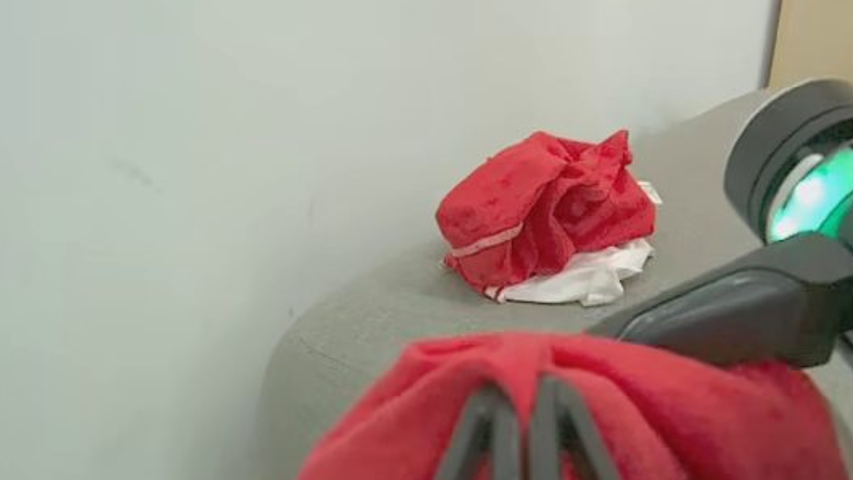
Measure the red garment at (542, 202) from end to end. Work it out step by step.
Real size ≈ 15.4 cm
Opposite edges: (446, 239), (627, 171)
Size in the image = √((627 − 446)² + (239 − 171)²) = 193 px
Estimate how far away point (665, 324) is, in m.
0.146
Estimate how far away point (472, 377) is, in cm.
9.9
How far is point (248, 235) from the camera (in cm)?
72.8
